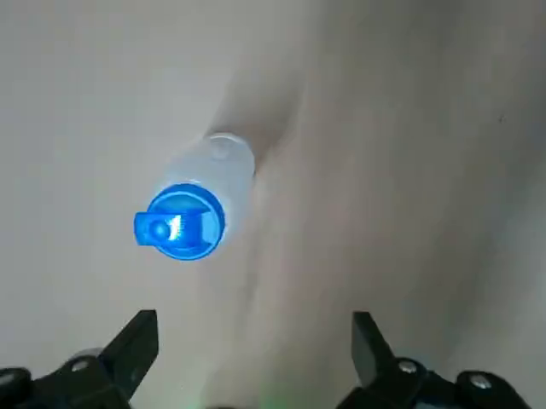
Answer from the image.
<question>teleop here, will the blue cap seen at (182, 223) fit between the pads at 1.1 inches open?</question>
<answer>no</answer>
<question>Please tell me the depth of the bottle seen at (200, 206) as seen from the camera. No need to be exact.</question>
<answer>Looks like 26 centimeters.</answer>
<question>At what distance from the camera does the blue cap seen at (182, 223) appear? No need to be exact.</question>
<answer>The depth is 26 centimeters.</answer>
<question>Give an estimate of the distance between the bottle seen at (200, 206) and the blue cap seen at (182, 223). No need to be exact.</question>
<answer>Somewhere around 2 centimeters.</answer>
